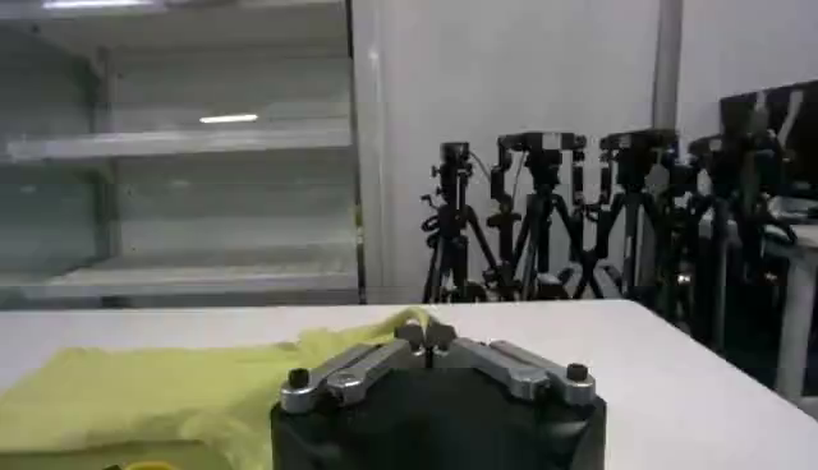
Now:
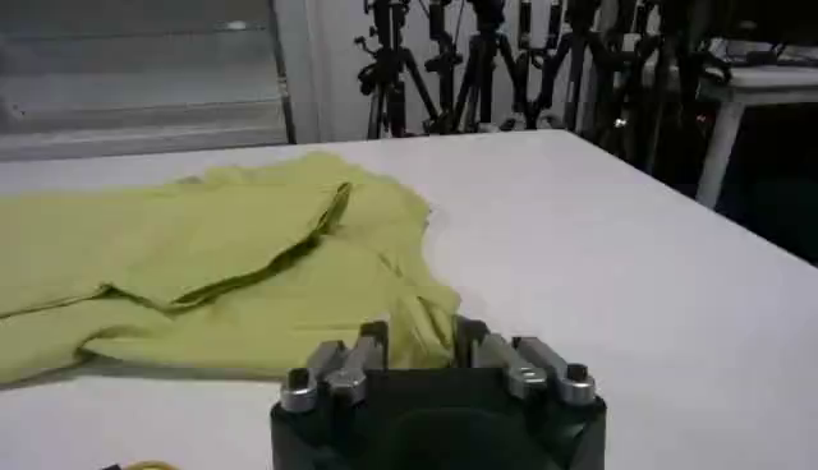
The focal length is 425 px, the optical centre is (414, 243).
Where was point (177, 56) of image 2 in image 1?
[267, 206]
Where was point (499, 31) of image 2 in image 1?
[554, 191]
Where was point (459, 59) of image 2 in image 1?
[518, 217]
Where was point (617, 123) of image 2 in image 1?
[680, 279]
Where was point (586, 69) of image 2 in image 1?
[641, 225]
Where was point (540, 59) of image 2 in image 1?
[594, 214]
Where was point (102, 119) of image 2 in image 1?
[197, 258]
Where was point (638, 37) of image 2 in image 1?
[690, 195]
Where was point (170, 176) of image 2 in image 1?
[263, 334]
